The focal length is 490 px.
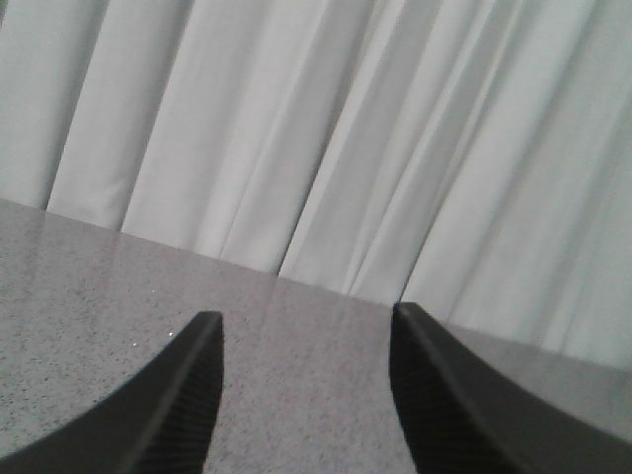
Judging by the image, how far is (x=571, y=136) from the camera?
2.765ft

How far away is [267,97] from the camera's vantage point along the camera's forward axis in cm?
76.9

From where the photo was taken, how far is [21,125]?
0.75 meters

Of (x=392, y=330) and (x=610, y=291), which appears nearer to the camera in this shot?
(x=392, y=330)

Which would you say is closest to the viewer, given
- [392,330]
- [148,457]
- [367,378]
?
[148,457]

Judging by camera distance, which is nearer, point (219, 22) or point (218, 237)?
point (219, 22)

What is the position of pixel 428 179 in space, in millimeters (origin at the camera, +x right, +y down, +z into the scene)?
(215, -66, 849)

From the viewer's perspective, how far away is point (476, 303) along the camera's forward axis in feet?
3.02

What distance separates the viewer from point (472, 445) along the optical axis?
70 millimetres

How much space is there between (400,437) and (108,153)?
58.3 cm

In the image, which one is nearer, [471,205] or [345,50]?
[345,50]

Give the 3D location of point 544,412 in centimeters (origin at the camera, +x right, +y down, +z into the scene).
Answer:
(3.7, 3.0, 7.7)

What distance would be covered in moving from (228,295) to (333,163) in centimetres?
26.9

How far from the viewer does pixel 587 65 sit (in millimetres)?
815

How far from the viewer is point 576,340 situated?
0.96 meters

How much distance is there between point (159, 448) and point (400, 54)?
774 millimetres

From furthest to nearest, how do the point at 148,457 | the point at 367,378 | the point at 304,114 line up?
the point at 304,114 → the point at 367,378 → the point at 148,457

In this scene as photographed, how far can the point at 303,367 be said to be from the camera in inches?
24.03

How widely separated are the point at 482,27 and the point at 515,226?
355mm

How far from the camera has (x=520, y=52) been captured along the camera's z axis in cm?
79.5

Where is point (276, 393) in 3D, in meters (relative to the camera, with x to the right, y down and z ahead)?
(-0.026, 0.169, 0.475)

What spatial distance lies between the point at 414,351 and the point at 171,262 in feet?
2.36

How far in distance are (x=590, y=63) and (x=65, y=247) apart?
86.7 centimetres
